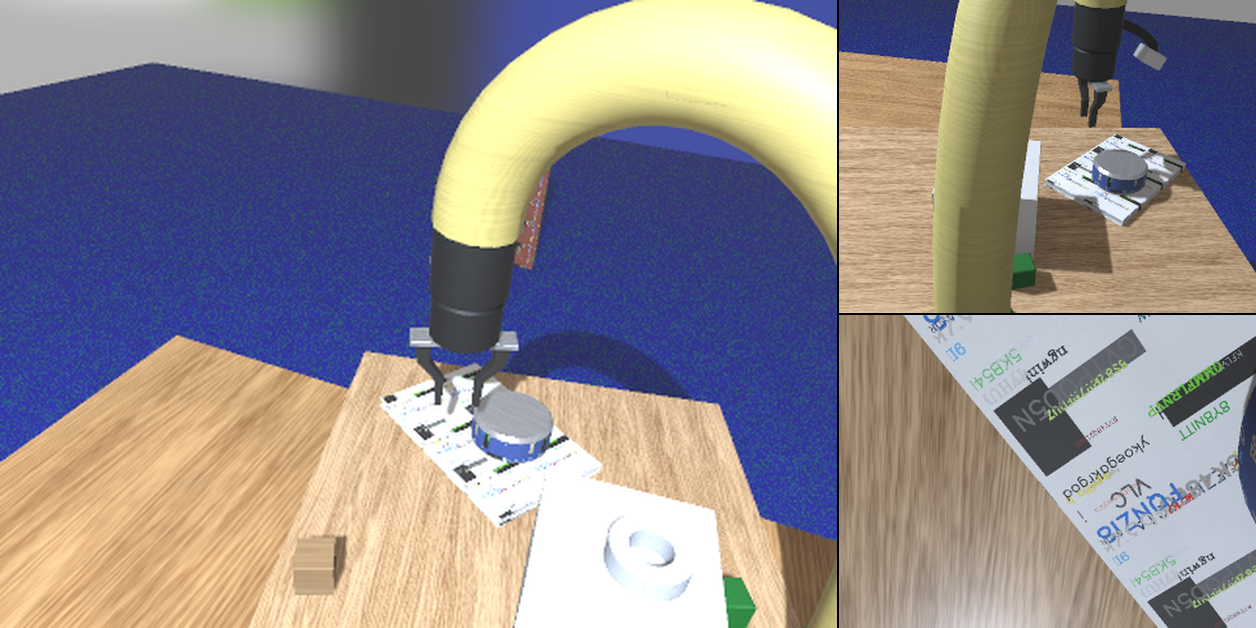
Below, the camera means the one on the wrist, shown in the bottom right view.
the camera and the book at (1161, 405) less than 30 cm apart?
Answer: yes
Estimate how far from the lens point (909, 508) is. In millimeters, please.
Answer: ~192 mm
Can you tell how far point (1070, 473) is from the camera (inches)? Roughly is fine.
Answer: ~7 in
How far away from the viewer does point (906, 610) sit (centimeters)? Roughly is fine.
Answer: ~21 cm
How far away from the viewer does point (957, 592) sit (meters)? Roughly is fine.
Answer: ~0.20 m
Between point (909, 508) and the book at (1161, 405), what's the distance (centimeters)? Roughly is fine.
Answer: ~8 cm
